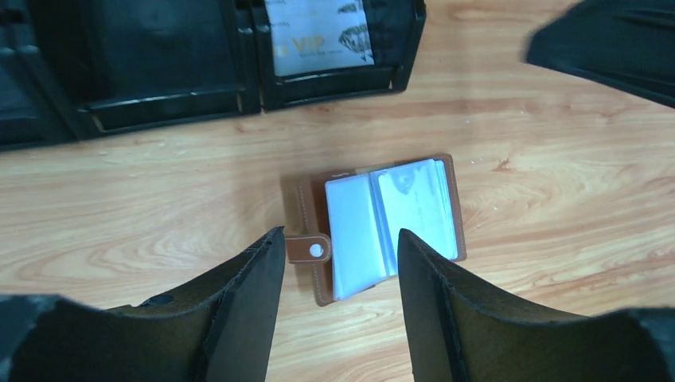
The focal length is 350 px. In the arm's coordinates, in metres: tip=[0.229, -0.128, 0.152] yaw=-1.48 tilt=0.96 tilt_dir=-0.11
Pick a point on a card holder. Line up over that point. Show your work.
Card holder: at (308, 246)
Where the gripper would land: (292, 221)
Offset right in the image ≈ 0.005 m
Offset up in the image ≈ -0.016 m
Image right, in the arm's axes = (cos(yaw), sin(yaw)) = (cos(-1.48), sin(-1.48)) = (0.091, -0.996)
Image up, in the arm's axes = (-sin(yaw), cos(yaw)) = (0.996, 0.091)
Move = offset right · image right + offset up · image up = 0.005 · (0.091, -0.996) + (-0.016) · (0.996, 0.091) = (-0.015, -0.006) m
Goal = tip + move = (0.229, -0.128) + (-0.015, -0.006) = (0.214, -0.134) m
Distance to move = √((-0.015)² + (-0.006)²) = 0.016 m
Lined up already (within 0.02 m)? 0.016 < 0.02, so yes
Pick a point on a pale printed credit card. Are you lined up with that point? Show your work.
Pale printed credit card: at (319, 27)
Where the gripper would land: (292, 221)
Offset right in the image ≈ 0.017 m
Offset up in the image ≈ 0.164 m
Image right, in the arm's axes = (cos(yaw), sin(yaw)) = (cos(-1.48), sin(-1.48)) = (0.091, -0.996)
Image up, in the arm's axes = (-sin(yaw), cos(yaw)) = (0.996, 0.091)
Move = offset right · image right + offset up · image up = 0.017 · (0.091, -0.996) + 0.164 · (0.996, 0.091) = (0.165, -0.002) m
Goal = tip + move = (0.229, -0.128) + (0.165, -0.002) = (0.394, -0.130) m
Distance to move = √(0.165² + (-0.002)²) = 0.165 m
Lined up (within 0.02 m)? 0.165 ≥ 0.02, so no
